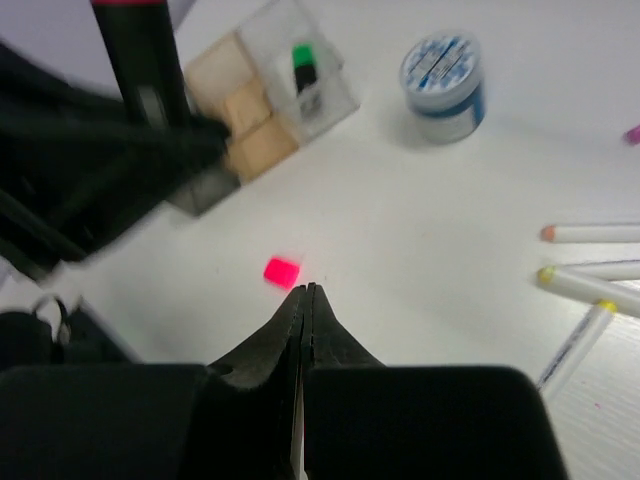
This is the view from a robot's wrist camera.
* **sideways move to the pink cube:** left by 34 millimetres
